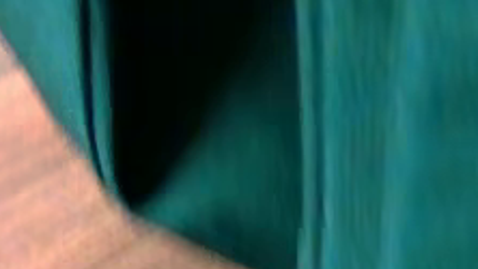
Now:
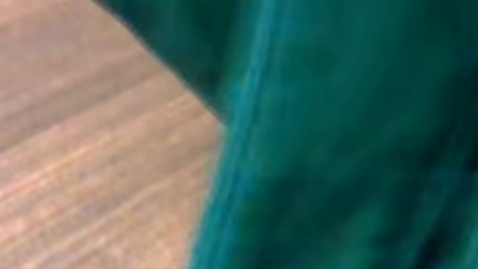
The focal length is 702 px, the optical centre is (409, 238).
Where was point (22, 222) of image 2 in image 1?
out of view
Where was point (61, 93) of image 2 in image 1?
out of view
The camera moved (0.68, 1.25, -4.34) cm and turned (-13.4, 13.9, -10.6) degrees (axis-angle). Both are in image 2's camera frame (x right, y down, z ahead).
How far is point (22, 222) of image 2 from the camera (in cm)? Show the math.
In image 1: out of view, so can't triangulate
Depth ≈ 23.3 cm
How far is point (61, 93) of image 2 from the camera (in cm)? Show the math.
In image 1: out of view, so can't triangulate
Depth ≈ 26.0 cm
